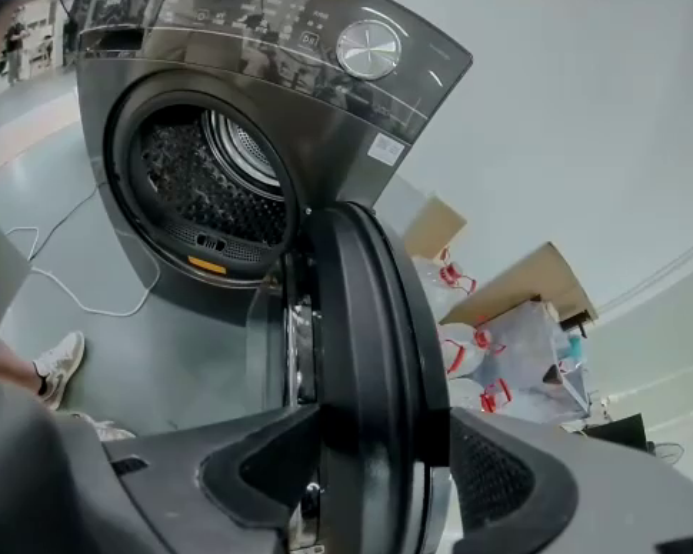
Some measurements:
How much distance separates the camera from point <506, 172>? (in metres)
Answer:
0.718 metres.
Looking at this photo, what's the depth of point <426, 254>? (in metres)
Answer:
1.055 metres.
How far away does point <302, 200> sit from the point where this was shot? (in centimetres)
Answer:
34.8 centimetres.
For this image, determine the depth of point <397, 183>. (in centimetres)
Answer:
77.4 centimetres.
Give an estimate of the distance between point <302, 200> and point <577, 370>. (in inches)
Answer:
47.2 inches.
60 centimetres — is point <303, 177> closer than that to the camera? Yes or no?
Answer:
Yes.
